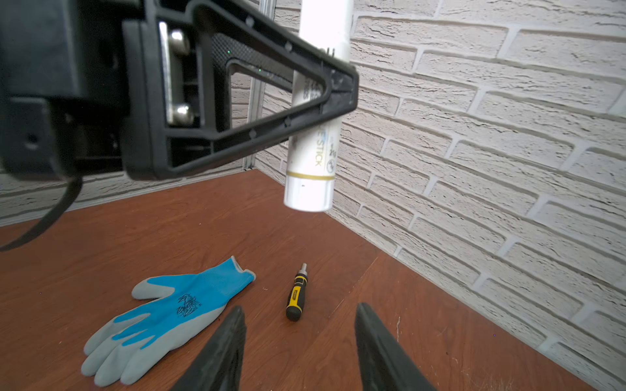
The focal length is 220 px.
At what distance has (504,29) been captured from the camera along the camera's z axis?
0.39m

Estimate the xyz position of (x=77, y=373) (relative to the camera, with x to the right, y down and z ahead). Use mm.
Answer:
(-258, 200, 255)

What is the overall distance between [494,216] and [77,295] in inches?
29.73

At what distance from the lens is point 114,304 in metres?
0.33

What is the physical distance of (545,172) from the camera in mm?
398

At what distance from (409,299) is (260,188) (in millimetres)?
495

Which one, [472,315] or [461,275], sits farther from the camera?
[461,275]

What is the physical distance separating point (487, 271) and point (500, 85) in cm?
36.0

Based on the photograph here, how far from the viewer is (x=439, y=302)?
47.6cm

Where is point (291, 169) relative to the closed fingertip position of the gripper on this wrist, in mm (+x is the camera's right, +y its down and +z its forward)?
(-3, -60, 9)

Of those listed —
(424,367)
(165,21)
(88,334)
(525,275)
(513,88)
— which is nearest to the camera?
(165,21)

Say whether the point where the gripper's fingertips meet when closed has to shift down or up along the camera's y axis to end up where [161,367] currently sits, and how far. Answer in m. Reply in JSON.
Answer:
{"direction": "down", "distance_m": 0.159}

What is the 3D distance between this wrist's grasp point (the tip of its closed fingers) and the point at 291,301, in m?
0.30

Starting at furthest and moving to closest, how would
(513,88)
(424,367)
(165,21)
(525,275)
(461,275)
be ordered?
(461,275)
(525,275)
(513,88)
(424,367)
(165,21)

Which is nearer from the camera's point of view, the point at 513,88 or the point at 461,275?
the point at 513,88

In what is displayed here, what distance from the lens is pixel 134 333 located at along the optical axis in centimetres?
28.3

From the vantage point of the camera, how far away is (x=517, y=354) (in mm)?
410

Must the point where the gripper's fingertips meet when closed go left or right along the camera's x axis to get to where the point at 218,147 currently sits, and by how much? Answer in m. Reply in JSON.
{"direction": "left", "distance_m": 0.028}

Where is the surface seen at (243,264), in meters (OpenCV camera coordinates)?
(-0.113, 0.140, 0.445)

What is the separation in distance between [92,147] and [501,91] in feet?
1.91

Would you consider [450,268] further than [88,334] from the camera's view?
Yes

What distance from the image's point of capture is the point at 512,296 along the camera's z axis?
465mm

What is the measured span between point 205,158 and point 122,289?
1.315ft

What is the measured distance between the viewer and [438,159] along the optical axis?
1.637 ft

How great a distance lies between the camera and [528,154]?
0.41 metres

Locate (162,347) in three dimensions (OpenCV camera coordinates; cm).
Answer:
(-17.3, 18.7, 27.9)

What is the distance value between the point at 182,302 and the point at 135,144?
347 mm
